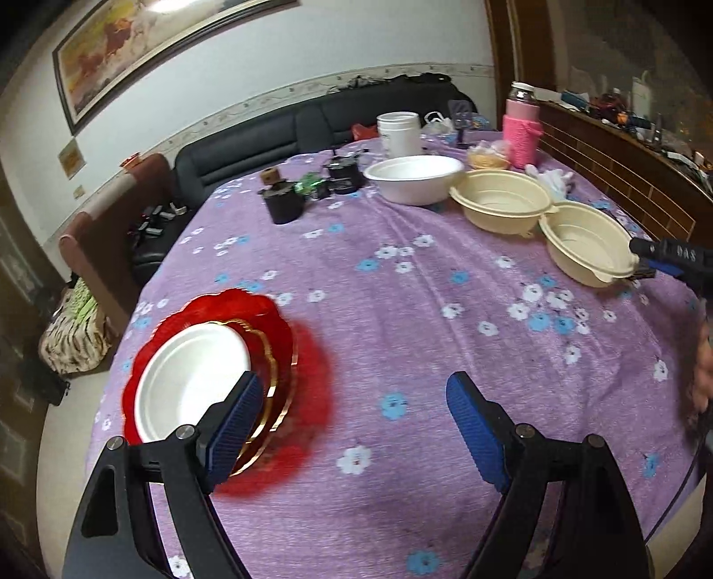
What's the z-distance of the white plate located at [187, 383] from the camera? [centimetres]
22.2 centimetres

What's the z-distance of the red plate located at [232, 312] from the camera? [centimetres]
26.0 centimetres

What's the z-distance of the tabletop located at [401, 312] from the camera? [centimetres]
26.8 centimetres

What's the z-distance of pixel [444, 295] from the camera? [centimetres]
27.1 centimetres

What's the z-distance of pixel [440, 169] from the camera? [centimetres]
39.0 centimetres

What's the z-distance of pixel [504, 100] from the camera? [centimetres]
114.9 centimetres

So which is further, pixel [483, 173] or pixel [384, 443]?
pixel [483, 173]

Depth estimate for pixel [156, 262], please. [centimetres]
106.7 centimetres

